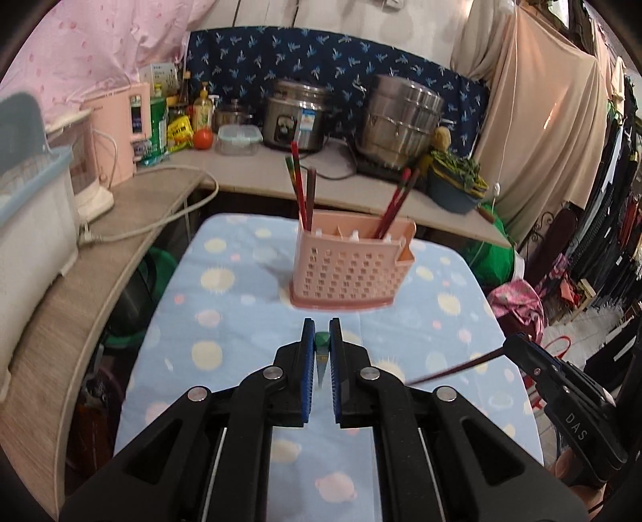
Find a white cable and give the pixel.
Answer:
[161,225]

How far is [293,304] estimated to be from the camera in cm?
39.7

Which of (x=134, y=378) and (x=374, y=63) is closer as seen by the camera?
(x=134, y=378)

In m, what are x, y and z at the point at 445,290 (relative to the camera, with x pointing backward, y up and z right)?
(-0.496, -0.067, 0.273)

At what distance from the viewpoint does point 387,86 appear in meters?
0.63

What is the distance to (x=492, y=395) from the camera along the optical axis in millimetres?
310

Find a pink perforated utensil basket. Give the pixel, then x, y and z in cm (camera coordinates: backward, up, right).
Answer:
(349, 269), at (-35.4, -1.3, 4.0)

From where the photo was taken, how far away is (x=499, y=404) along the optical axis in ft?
0.97

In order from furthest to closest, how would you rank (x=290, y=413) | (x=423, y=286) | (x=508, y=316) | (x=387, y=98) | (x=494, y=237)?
(x=508, y=316) > (x=494, y=237) > (x=387, y=98) > (x=423, y=286) > (x=290, y=413)

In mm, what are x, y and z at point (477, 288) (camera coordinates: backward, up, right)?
(-530, -70, 392)

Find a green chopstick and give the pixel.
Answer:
[321, 340]

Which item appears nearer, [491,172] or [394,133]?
[394,133]

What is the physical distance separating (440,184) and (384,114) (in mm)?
300

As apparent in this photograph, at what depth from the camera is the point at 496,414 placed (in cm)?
28.0

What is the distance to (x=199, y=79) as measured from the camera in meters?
0.81

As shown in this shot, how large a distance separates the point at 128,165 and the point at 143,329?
0.42 meters

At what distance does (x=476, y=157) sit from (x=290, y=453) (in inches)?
51.23

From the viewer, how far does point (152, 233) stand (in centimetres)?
35.6

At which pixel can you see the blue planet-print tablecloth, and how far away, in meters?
(225, 313), 0.356 meters

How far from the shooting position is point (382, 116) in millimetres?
679

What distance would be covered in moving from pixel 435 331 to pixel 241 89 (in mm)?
1185
